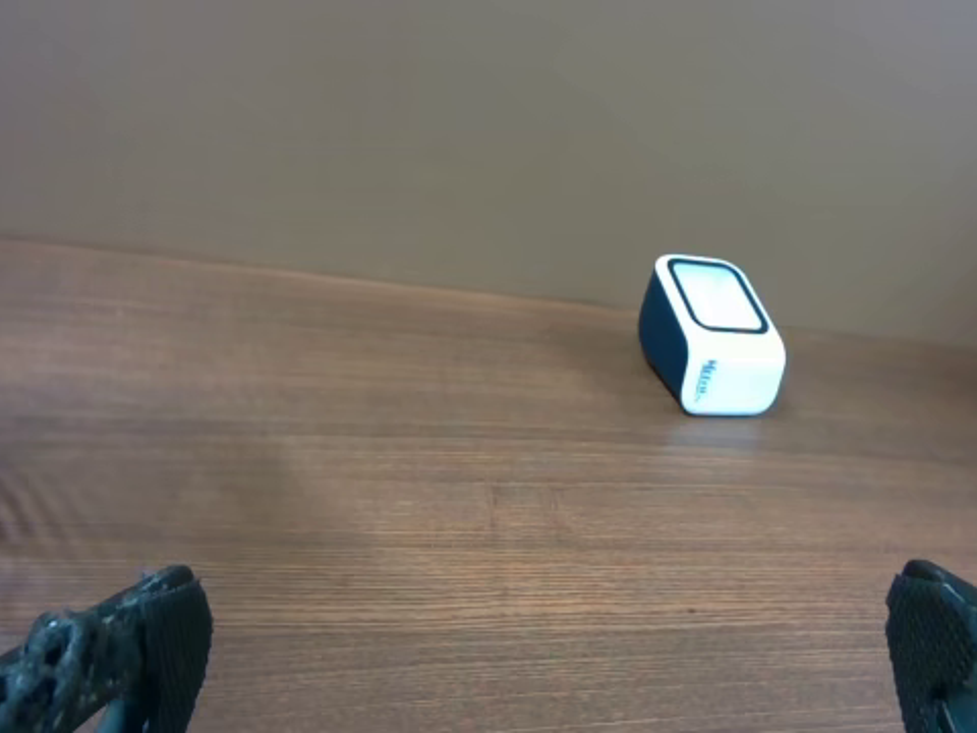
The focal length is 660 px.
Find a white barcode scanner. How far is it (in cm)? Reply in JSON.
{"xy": [709, 336], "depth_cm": 49.9}
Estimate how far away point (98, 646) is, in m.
0.071
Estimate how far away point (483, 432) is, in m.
0.444
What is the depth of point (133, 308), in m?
0.488
